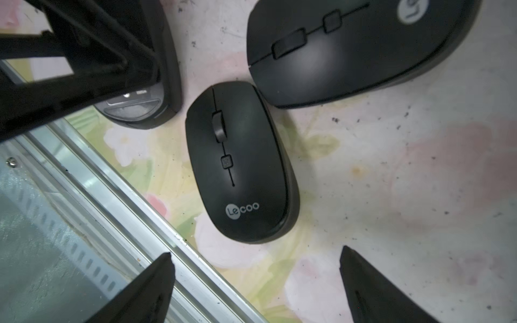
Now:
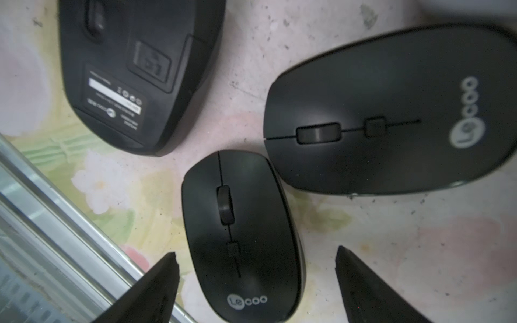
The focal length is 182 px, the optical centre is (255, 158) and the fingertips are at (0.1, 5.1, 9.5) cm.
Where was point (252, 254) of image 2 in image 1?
[243, 165]
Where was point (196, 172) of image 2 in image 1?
[195, 105]
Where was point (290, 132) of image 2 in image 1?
[267, 51]
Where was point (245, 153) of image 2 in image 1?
[234, 83]
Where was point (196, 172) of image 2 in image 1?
[196, 106]
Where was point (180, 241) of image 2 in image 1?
[190, 183]
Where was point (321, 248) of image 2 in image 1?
[314, 176]
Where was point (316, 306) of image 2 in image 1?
[316, 238]
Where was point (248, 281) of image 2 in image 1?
[241, 189]
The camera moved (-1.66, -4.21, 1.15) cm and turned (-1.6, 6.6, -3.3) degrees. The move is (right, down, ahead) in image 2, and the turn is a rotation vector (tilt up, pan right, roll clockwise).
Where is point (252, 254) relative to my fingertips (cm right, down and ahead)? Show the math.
In image 1: (243, 165)
Lens distortion: small
Without the rotation = (243, 165) rotated by (1.6, -6.6, 3.3) degrees = (221, 159)
Parallax in y = 159 − 254 = -95 px
Pixels from centre = 159 − 158 = 1 px
Depth = (focal length × move down − pixels from centre × move ahead) ÷ parallax = (182 × (-4.21) − 1 × 1.15) ÷ (-95) = (-766.22 − 1.15) ÷ (-95) = -767.37 ÷ (-95) = 8.1 cm
Right of the camera ≈ -0.1 cm
Down from the camera ≈ 4.0 cm
From the fingertips = (right, down, depth) − fingertips = (-0.1, 4.0, 8.1) − (0.1, 5.1, 9.5) = (-0.2, -1.1, -1.4) cm
If I closed now, would that point be between the fingertips? maybe
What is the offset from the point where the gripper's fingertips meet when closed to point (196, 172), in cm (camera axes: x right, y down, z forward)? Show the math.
In image 1: (195, 105)
Lens distortion: small
Without the rotation = (195, 105) rotated by (1.6, -6.6, 3.3) degrees = (174, 93)
Parallax in y = 93 − 172 = -79 px
Pixels from centre = 93 − 158 = -65 px
Depth = (focal length × move down − pixels from centre × move ahead) ÷ parallax = (182 × (-4.21) − (-65) × 1.15) ÷ (-79) = (-766.22 − (-74.75)) ÷ (-79) = -691.47 ÷ (-79) = 8.8 cm
Right of the camera = (x − centre x) × depth ÷ focal length = (196 − 255) × 8.8 ÷ 182 = -2.9 cm
Down from the camera = (y − centre y) × depth ÷ focal length = (172 − 158) × 8.8 ÷ 182 = 0.7 cm
From the fingertips = (right, down, depth) − fingertips = (-2.9, 0.7, 8.8) − (0.1, 5.1, 9.5) = (-3.0, -4.4, -0.7) cm
If I closed now, would that point be between the fingertips? no
